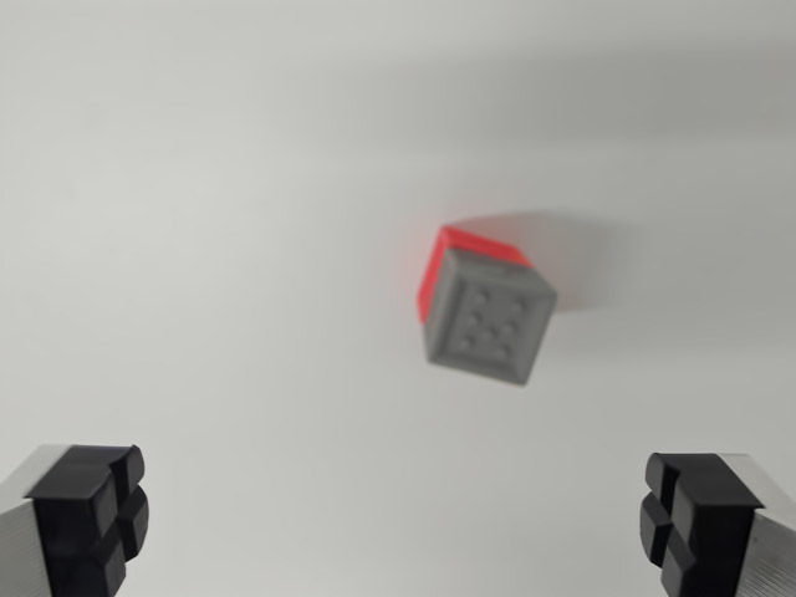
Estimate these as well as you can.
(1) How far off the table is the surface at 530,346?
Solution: 102 millimetres
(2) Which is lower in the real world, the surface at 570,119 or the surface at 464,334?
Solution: The surface at 570,119
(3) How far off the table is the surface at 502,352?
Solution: 102 millimetres
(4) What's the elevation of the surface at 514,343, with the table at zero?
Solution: 102 millimetres
